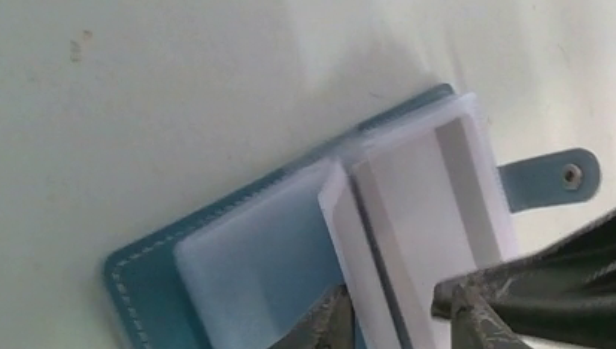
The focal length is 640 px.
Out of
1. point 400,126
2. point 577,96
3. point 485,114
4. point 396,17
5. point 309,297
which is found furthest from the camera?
point 577,96

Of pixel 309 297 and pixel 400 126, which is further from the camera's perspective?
pixel 400 126

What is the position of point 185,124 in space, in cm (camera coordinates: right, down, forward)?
(-2.9, -1.2, 16.5)

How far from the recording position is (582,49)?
0.363m

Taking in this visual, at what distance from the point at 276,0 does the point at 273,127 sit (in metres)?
0.038

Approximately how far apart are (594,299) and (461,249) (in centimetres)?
8.0

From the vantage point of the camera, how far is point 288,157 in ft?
0.617

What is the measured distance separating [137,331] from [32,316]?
0.022 meters

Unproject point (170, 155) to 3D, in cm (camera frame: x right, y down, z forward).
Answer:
(-3.2, -0.4, 16.1)

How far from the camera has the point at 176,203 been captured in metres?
0.160

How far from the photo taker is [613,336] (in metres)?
0.118

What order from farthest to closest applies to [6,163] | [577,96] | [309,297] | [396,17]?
1. [577,96]
2. [396,17]
3. [309,297]
4. [6,163]

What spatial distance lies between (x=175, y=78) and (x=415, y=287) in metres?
0.091

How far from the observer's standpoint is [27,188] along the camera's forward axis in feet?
0.450

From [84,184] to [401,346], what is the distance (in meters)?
0.103

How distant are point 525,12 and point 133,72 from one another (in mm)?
222

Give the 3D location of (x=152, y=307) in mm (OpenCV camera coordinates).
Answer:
(-34, 31, 150)

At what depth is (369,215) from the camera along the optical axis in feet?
0.604

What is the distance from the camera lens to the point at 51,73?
0.144 metres

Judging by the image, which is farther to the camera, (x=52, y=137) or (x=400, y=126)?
(x=400, y=126)

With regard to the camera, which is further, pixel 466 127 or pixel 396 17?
pixel 396 17

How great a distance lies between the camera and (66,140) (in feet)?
0.473

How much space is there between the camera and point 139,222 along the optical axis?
0.153m
